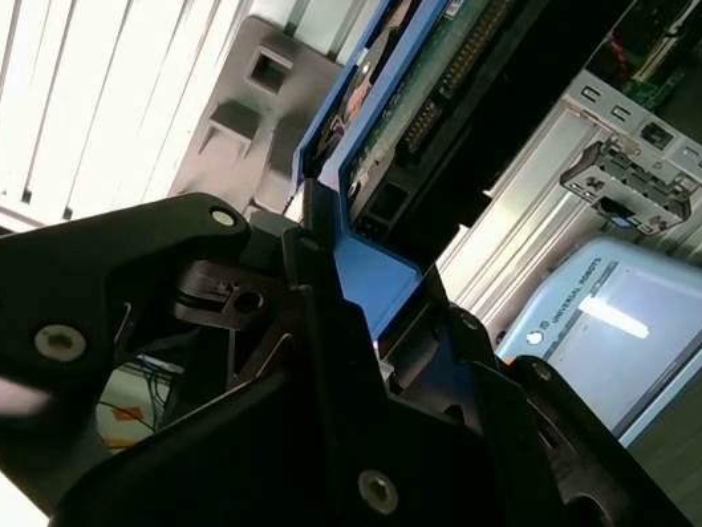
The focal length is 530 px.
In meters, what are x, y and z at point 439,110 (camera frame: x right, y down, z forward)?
(0.021, -0.036, 0.126)

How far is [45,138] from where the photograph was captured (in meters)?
0.459

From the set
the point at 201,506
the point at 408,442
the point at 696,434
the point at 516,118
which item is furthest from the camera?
the point at 696,434

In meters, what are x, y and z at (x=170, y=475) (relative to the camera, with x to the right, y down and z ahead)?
(-0.021, 0.025, 0.060)

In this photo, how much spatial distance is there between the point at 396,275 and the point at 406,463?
0.222ft

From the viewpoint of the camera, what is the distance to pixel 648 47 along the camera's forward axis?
0.370 meters

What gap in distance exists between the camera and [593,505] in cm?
10.1

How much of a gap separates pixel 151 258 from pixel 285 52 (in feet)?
1.163

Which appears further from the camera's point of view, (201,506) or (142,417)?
(142,417)

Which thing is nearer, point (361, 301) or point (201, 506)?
point (201, 506)

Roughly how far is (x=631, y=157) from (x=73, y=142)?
453 millimetres

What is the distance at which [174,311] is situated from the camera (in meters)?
0.102

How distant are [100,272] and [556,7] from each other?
103 mm

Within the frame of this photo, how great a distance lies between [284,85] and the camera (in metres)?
0.441

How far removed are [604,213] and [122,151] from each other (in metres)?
0.402

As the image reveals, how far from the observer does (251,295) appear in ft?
0.360

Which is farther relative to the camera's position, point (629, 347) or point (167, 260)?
point (629, 347)

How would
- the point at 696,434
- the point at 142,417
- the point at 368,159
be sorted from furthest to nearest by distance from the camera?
the point at 696,434 > the point at 142,417 > the point at 368,159

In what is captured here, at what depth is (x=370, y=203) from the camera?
13.6 centimetres

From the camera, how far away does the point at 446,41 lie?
130 millimetres

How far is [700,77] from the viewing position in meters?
0.433

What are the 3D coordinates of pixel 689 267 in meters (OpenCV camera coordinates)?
(0.335, 0.004, 0.535)
